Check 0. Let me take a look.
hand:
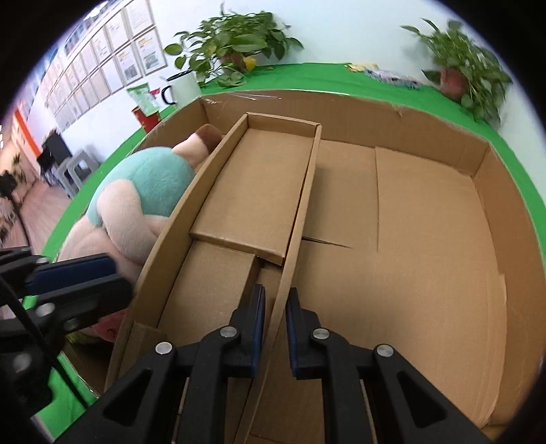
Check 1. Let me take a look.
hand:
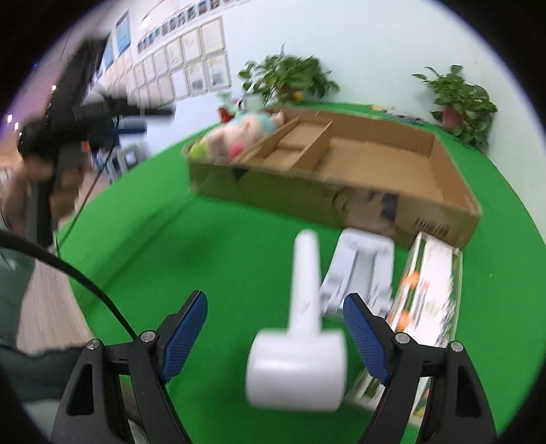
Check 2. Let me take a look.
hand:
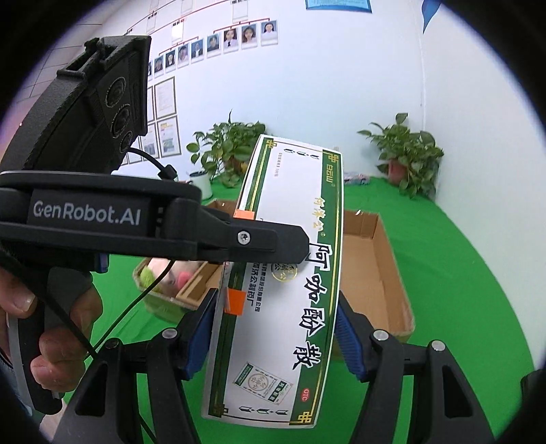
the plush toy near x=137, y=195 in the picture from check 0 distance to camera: 104mm
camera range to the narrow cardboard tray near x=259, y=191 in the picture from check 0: 149mm
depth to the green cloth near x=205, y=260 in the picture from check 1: 219mm
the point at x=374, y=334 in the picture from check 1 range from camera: 72mm
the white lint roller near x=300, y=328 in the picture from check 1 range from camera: 123mm
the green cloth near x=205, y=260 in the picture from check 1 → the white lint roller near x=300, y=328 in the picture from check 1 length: 137mm
